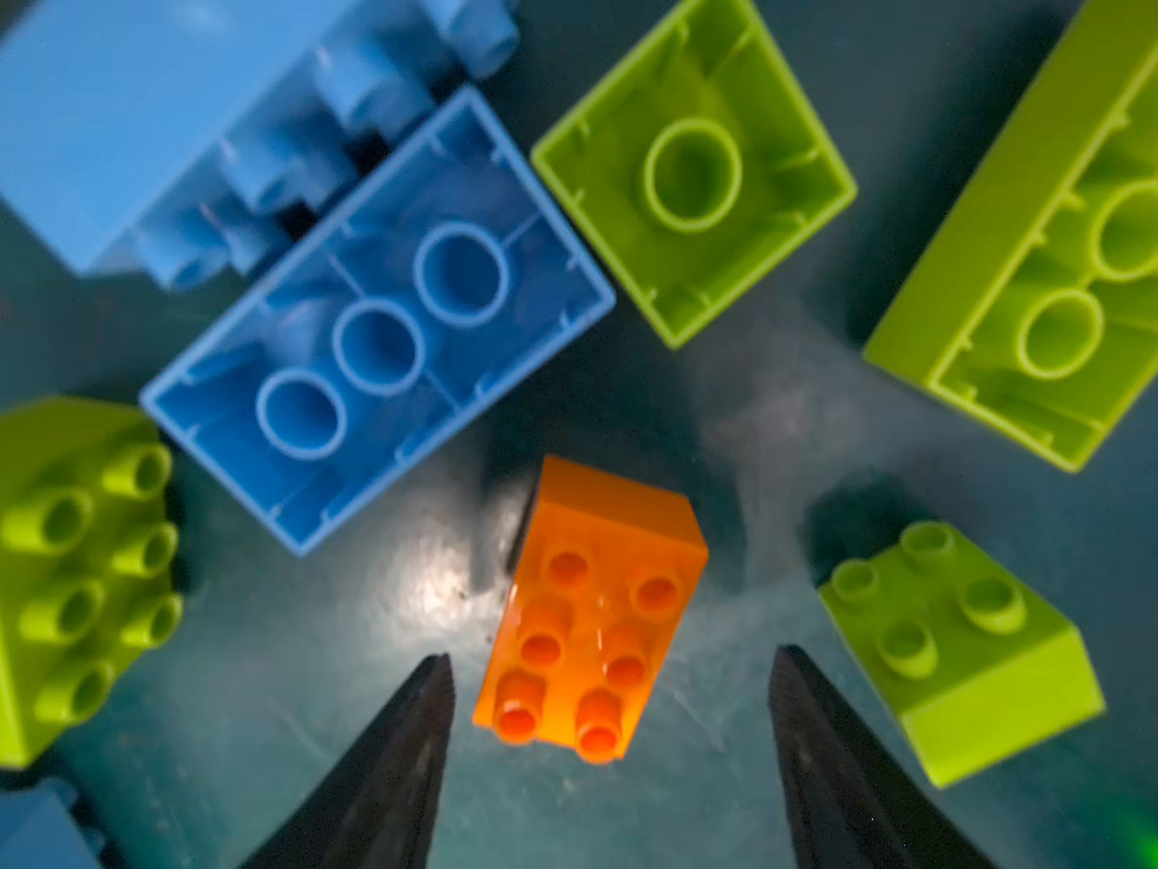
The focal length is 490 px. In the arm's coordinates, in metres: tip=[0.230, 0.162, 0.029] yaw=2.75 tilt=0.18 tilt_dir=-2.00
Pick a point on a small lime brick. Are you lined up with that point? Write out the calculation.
Small lime brick: at (965, 647)
Where the gripper would land: (587, 682)
Gap right in the image ~ 0.066 m
Gap up in the image ~ 0.013 m
Image right, in the arm's axes = (cos(yaw), sin(yaw)) = (cos(2.75), sin(2.75)) = (-0.924, 0.382)
Image up, in the arm's axes = (-sin(yaw), cos(yaw)) = (-0.382, -0.924)
Move = gap right * image right + gap up * image up = 0.066 * (-0.924, 0.382) + 0.013 * (-0.382, -0.924) = (-0.066, 0.013) m
Goal = tip + move = (0.230, 0.162) + (-0.066, 0.013) = (0.164, 0.175) m
Length of the move = sqrt((-0.066)**2 + 0.013**2) = 0.067 m
Lined up (within 0.02 m)? 0.067 >= 0.02, so no
